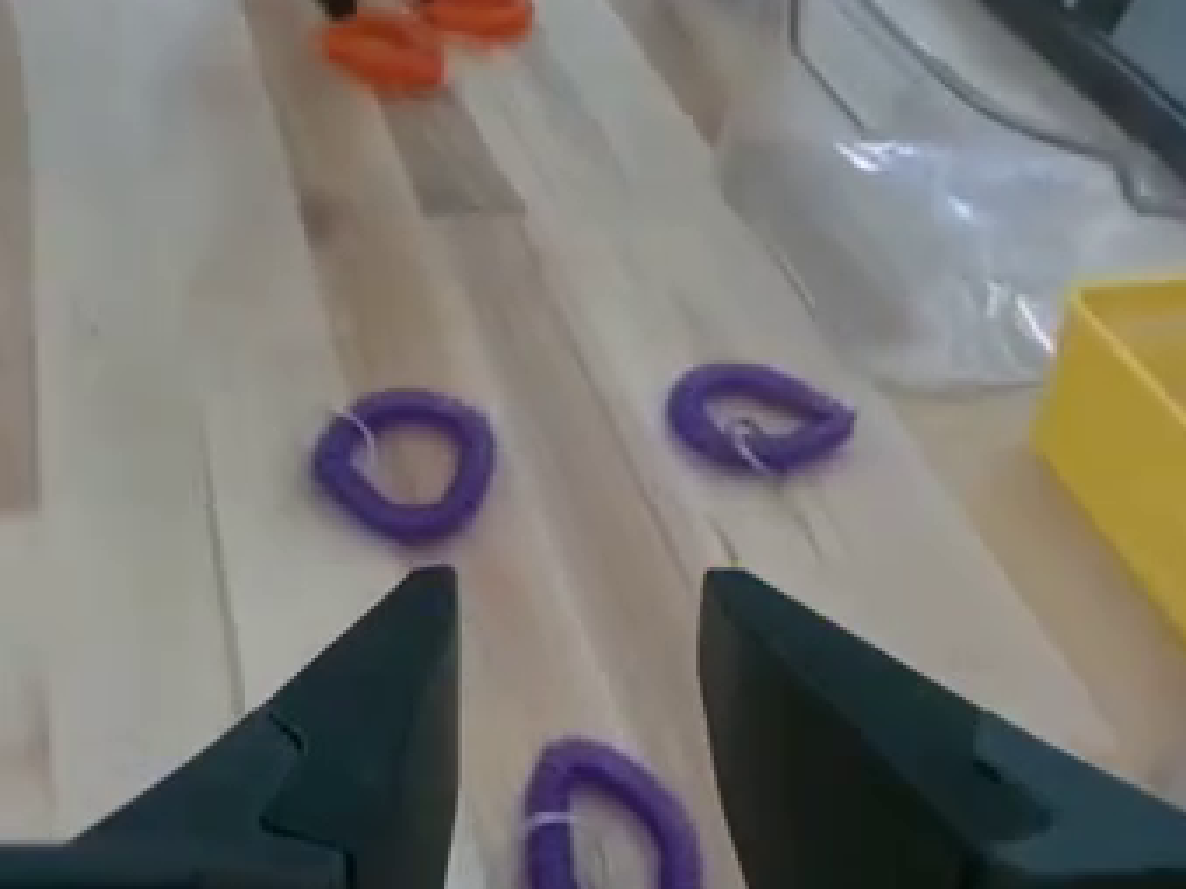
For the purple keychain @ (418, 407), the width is 5 centimetres.
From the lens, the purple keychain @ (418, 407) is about 32 centimetres away.
